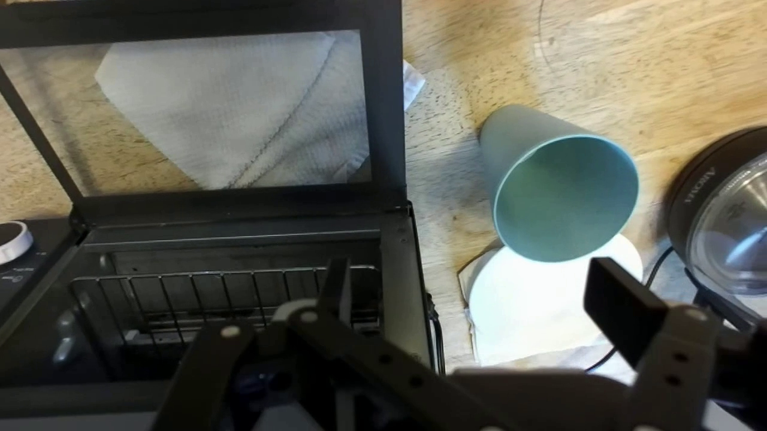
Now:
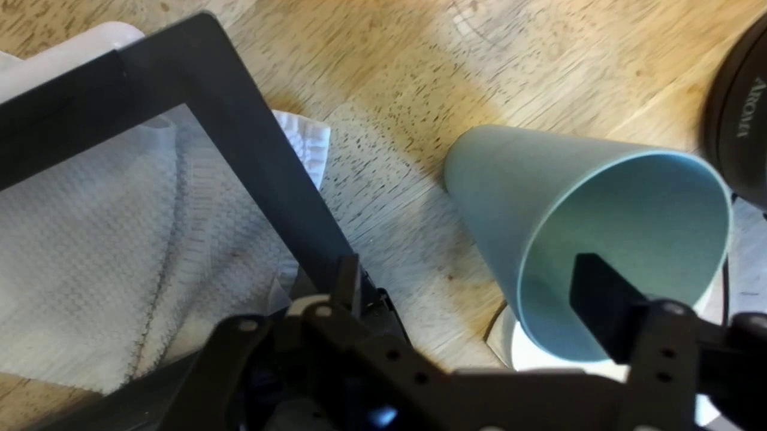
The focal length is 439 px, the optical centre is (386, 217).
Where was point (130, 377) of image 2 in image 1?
[230, 185]
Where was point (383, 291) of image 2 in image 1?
[410, 203]
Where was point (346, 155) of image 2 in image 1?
[426, 103]
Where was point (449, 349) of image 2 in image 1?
[431, 269]
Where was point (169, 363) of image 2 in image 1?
[255, 187]
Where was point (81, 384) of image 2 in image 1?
[196, 176]
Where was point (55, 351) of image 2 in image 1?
[194, 147]
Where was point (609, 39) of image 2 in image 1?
[630, 101]
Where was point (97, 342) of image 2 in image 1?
[222, 153]
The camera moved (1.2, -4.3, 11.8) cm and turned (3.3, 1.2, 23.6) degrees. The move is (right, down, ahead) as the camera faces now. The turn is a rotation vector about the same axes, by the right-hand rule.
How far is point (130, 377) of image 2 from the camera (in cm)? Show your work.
In image 1: (230, 185)
Lens distortion: small
Corrected for the turn = (230, 185) rotated by (-3.3, -1.2, -23.6) degrees = (225, 277)
Disparity in y = 277 - 377 = -100 px
Pixels from centre = 277 - 217 = 60 px
Depth = (focal length × move down - pixels from centre × move ahead) / disparity = (439 × (-4.3) - 60 × 11.8) / (-100) = (-1887.7 - 708) / (-100) = -2595.7 / (-100) = 26.0 cm
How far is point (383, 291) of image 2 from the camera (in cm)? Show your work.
In image 1: (410, 203)
Lens distortion: small
Corrected for the turn = (410, 203) rotated by (-3.3, -1.2, -23.6) degrees = (399, 221)
Disparity in y = 221 - 291 = -70 px
Pixels from centre = 221 - 217 = 4 px
Depth = (focal length × move down - pixels from centre × move ahead) / disparity = (439 × (-4.3) - 4 × 11.8) / (-70) = (-1887.7 - 47.2) / (-70) = -1934.9 / (-70) = 27.6 cm
